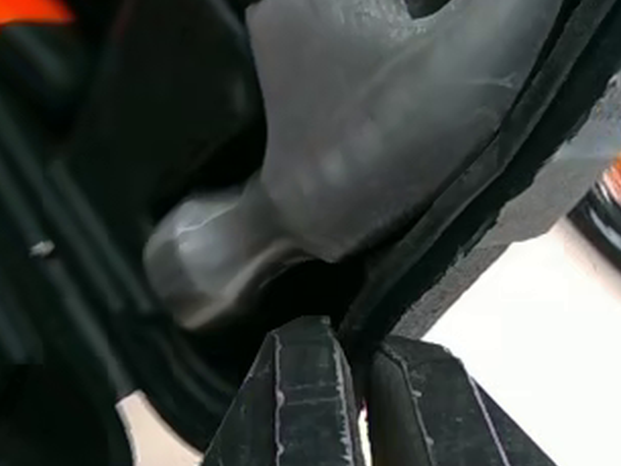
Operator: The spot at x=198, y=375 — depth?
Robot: about 14.3 cm
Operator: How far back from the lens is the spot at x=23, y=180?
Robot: about 15.1 cm
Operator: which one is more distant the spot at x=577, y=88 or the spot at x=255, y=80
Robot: the spot at x=255, y=80
